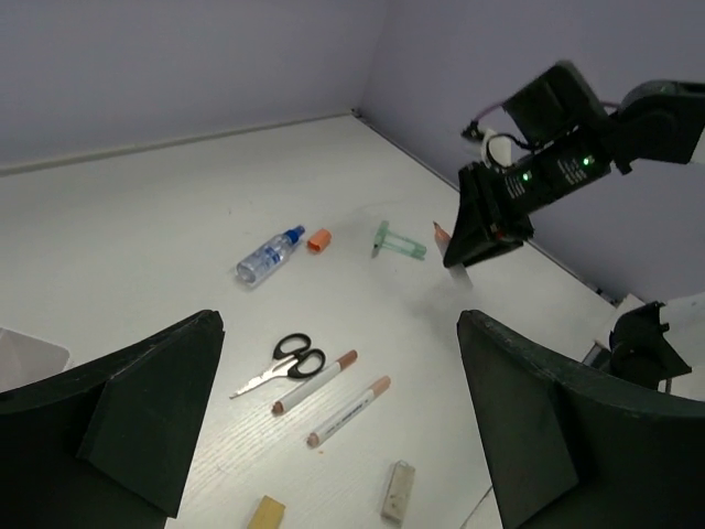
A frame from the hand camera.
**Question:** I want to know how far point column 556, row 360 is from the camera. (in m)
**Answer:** approx. 0.095 m

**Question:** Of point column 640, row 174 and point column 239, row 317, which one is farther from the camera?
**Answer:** point column 640, row 174

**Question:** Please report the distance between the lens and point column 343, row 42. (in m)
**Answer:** approx. 0.901 m

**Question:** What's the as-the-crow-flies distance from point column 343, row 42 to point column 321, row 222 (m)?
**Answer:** approx. 0.454 m

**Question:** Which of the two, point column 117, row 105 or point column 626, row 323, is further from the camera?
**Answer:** point column 117, row 105

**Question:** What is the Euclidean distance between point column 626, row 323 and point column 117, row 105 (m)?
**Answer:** approx. 0.787 m

